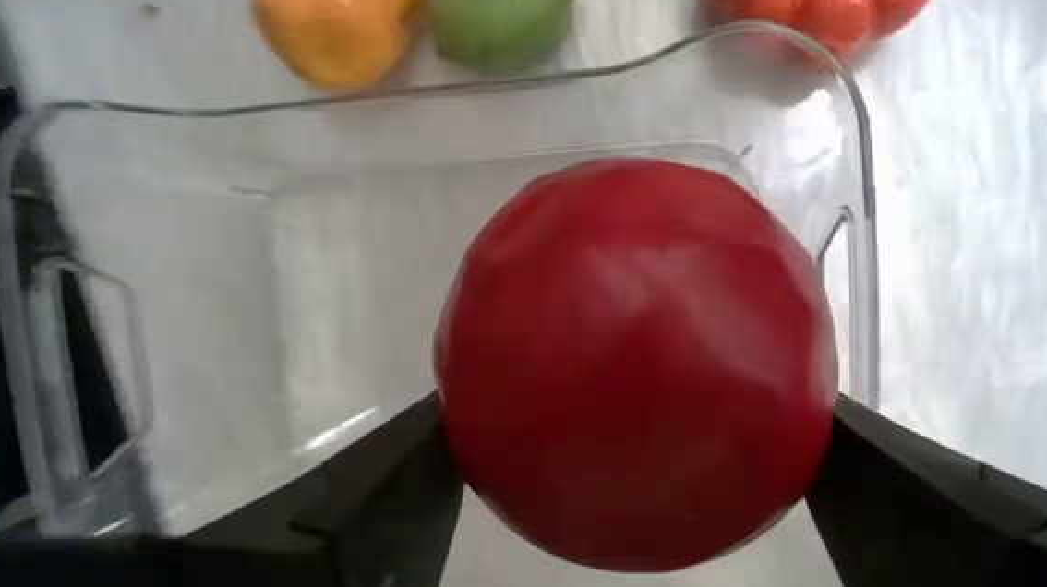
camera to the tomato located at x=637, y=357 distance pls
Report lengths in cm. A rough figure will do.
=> 8 cm
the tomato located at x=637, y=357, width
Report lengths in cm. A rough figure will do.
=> 6 cm
